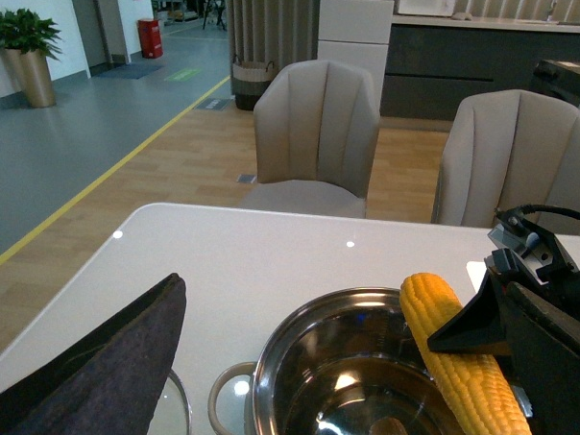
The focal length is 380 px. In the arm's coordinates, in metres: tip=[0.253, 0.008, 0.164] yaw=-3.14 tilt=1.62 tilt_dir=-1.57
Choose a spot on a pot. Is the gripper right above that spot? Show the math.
Pot: at (340, 368)
Spot straight below the gripper: below the picture
Error right in the picture: about 0.035 m
Error up in the picture: about 0.205 m
Picture right, in the arm's axes = (cos(yaw), sin(yaw)) = (cos(-3.14), sin(-3.14)) = (-1.000, -0.002)
Picture up, in the arm's axes = (-sin(yaw), cos(yaw)) = (0.002, -1.000)
Move = error right * picture right + error up * picture up = 0.035 * (-1.000, -0.002) + 0.205 * (0.002, -1.000) = (-0.035, -0.205) m
Target = tip + move = (0.253, 0.008) + (-0.035, -0.205) = (0.218, -0.197) m
Distance to move = sqrt((-0.035)^2 + (-0.205)^2) = 0.208 m
Lined up (within 0.02 m)? 0.208 >= 0.02, so no
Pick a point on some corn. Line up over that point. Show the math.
Corn: at (472, 384)
Spot straight below the gripper: below the picture
Error right in the picture: about 0.101 m
Error up in the picture: about 0.084 m
Picture right, in the arm's axes = (cos(yaw), sin(yaw)) = (cos(-3.14), sin(-3.14)) = (-1.000, -0.002)
Picture up, in the arm's axes = (-sin(yaw), cos(yaw)) = (0.002, -1.000)
Move = error right * picture right + error up * picture up = 0.101 * (-1.000, -0.002) + 0.084 * (0.002, -1.000) = (-0.101, -0.084) m
Target = tip + move = (0.253, 0.008) + (-0.101, -0.084) = (0.152, -0.076) m
Distance to move = sqrt((-0.101)^2 + (-0.084)^2) = 0.131 m
Lined up already (within 0.02 m)? 0.131 >= 0.02, so no
